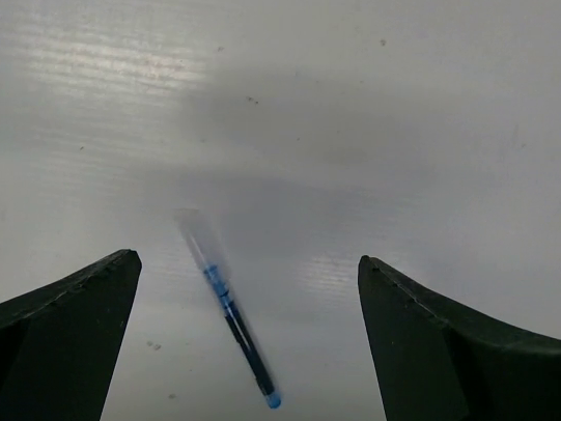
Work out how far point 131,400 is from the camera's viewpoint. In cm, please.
Around 25.7 cm.
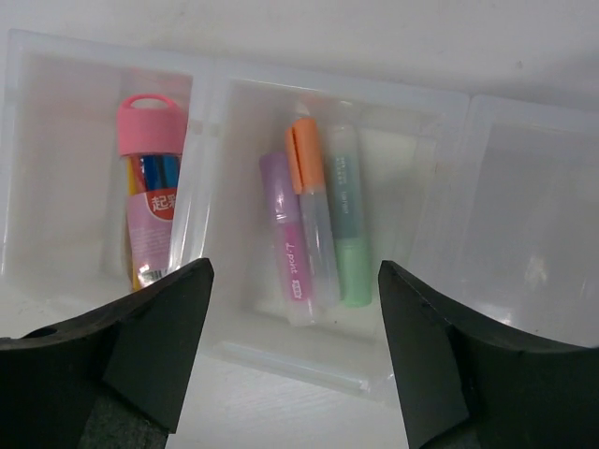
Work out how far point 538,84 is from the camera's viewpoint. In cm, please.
Around 22.5 cm.
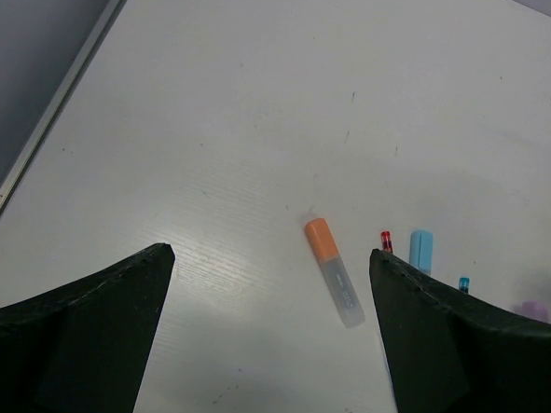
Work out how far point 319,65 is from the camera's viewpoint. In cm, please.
Around 45.4 cm.
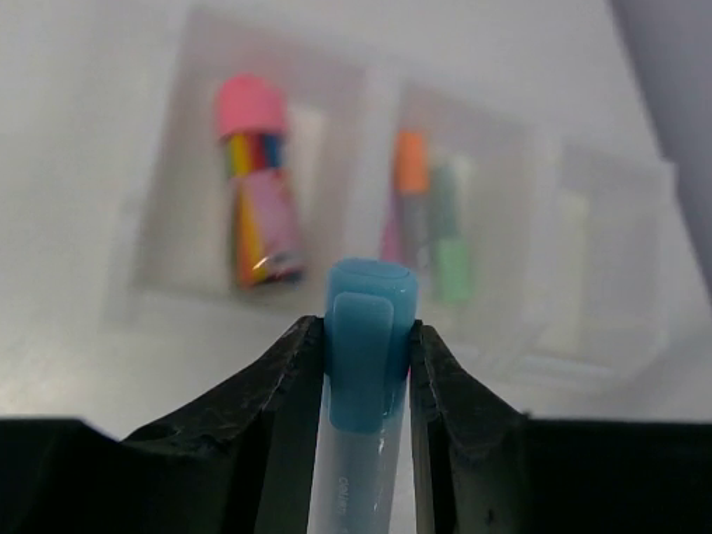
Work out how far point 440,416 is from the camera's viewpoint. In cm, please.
Around 8.1 cm.
